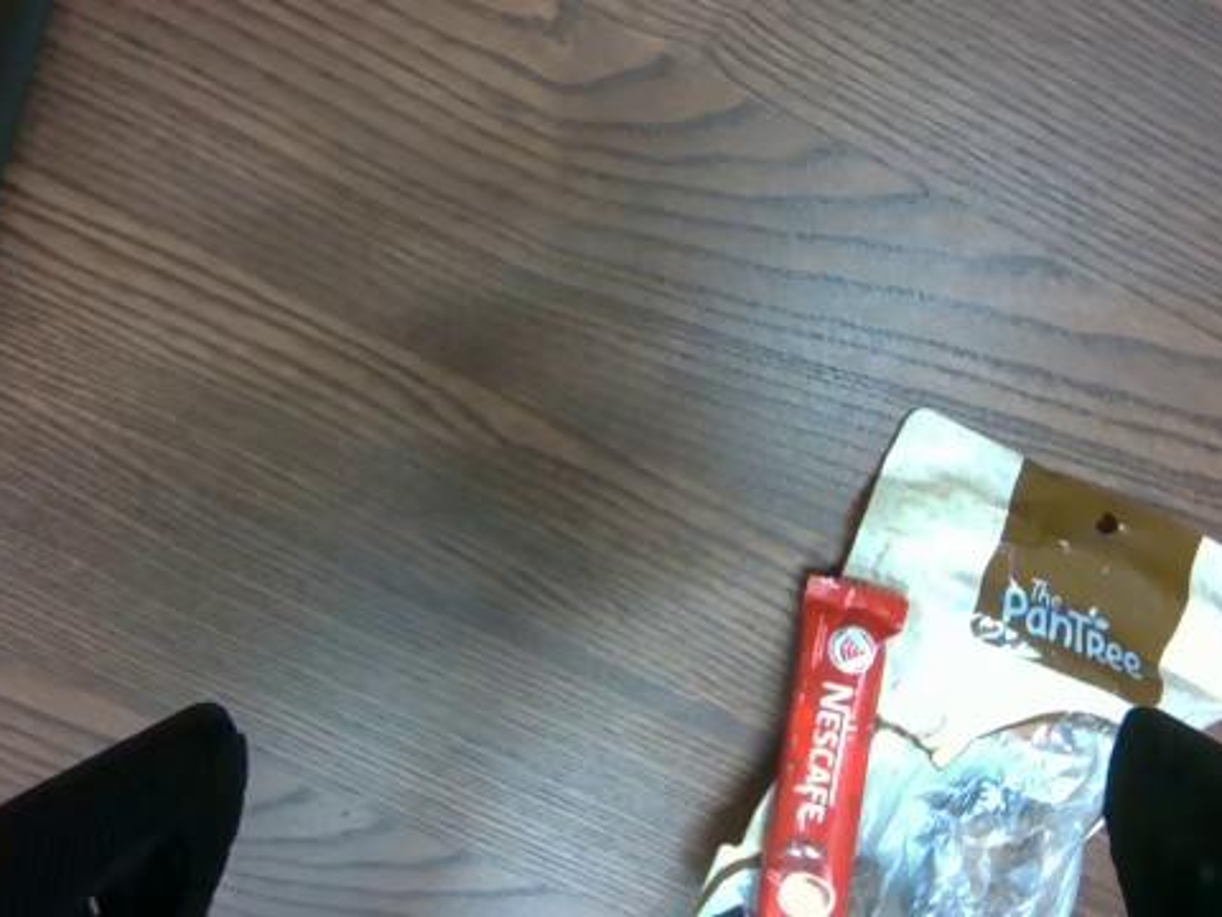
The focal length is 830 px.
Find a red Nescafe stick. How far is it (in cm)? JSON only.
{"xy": [854, 615], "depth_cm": 27.5}
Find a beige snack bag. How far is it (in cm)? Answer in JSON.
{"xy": [1090, 612], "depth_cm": 27.7}
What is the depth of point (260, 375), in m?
0.274
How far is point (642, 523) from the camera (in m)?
0.286
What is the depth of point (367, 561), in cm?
28.5
